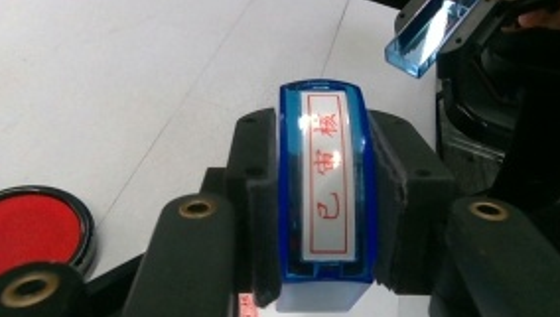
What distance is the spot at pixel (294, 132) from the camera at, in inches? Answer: 3.9 in
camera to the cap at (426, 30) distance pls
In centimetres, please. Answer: 22.2 cm
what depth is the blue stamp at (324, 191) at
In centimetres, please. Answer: 9.5 cm
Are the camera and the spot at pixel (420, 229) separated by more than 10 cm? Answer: no
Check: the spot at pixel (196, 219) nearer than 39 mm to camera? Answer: no
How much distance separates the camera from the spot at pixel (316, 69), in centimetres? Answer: 38.6 cm
